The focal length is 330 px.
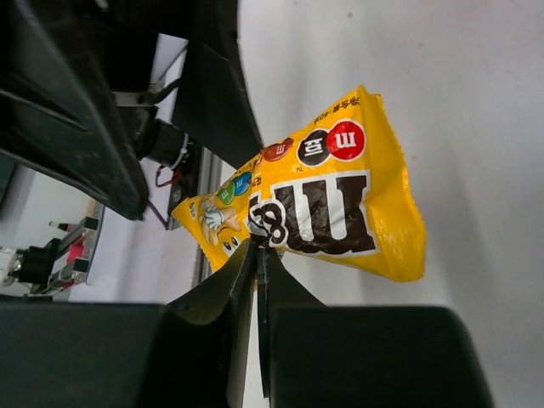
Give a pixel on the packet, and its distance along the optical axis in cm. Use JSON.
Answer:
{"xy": [327, 204], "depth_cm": 11.4}

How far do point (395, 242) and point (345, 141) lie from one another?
37 millimetres

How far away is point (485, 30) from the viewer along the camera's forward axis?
219 mm

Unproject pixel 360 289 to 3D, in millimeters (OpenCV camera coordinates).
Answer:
(62, 56, 233)

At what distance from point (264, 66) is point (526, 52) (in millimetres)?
298

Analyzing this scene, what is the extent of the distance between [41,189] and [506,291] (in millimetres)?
2493

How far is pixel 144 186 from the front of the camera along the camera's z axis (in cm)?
11.9

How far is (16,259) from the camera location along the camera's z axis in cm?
96.2

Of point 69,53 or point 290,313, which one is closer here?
point 290,313

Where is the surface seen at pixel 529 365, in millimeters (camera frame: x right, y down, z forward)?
(121, 73, 155)

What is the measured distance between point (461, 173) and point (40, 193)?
245.9cm

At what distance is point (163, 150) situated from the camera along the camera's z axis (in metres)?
0.481

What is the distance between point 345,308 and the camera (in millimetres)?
33

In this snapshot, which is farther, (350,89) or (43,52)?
(350,89)

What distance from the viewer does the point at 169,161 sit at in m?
0.498

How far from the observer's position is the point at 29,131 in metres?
0.130

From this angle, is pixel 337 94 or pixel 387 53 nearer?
pixel 387 53

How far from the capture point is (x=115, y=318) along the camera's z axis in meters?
0.032
